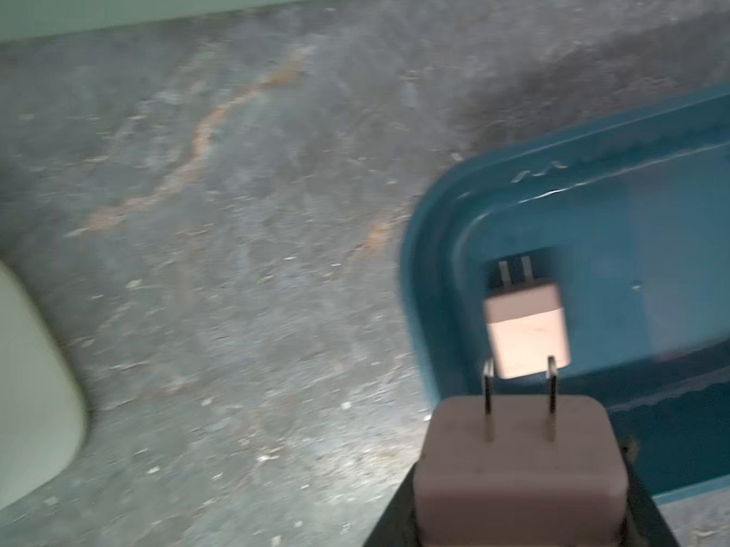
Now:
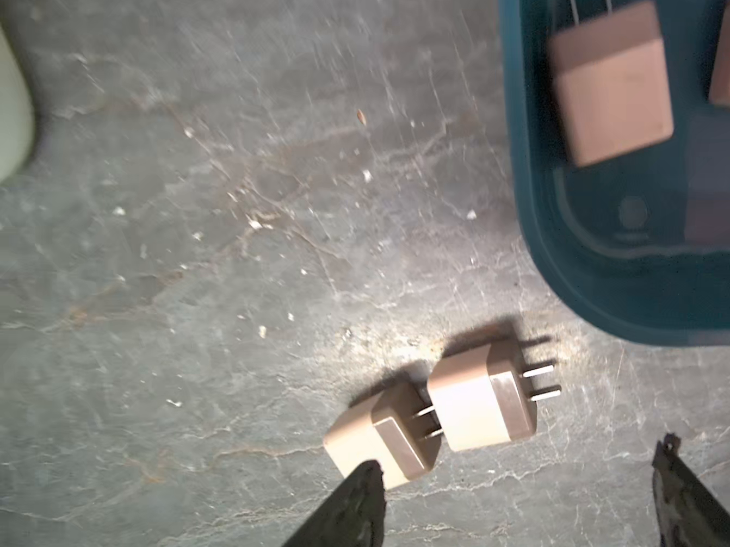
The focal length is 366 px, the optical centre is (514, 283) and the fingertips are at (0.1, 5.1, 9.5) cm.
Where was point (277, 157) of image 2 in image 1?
[276, 406]
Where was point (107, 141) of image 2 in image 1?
[142, 420]
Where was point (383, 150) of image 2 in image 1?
[356, 386]
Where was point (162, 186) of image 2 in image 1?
[187, 444]
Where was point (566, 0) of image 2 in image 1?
[496, 273]
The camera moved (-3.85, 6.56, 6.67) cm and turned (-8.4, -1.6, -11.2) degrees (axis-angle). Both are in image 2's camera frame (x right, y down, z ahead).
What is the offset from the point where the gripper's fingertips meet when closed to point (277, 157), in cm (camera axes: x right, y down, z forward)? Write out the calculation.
Match in image 1: (276, 406)
Lens distortion: small, but non-square pixels can throw off triangulation
Depth: about 17.8 cm
Right of the camera: about -11.5 cm
Down from the camera: about -5.7 cm
Offset = (right, down, depth) - fingertips = (-11.5, -5.7, 17.8) - (0.1, 5.1, 9.5) = (-11.6, -10.8, 8.3) cm
Would the fingertips close on that exact spot? no
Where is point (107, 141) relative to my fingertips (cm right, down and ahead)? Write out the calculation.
Match in image 1: (142, 420)
Lens distortion: small, but non-square pixels can throw off triangulation
Depth: about 18.0 cm
Right of the camera: about -20.1 cm
Down from the camera: about -6.5 cm
Offset = (right, down, depth) - fingertips = (-20.1, -6.5, 18.0) - (0.1, 5.1, 9.5) = (-20.2, -11.6, 8.5) cm
Would the fingertips close on that exact spot? no
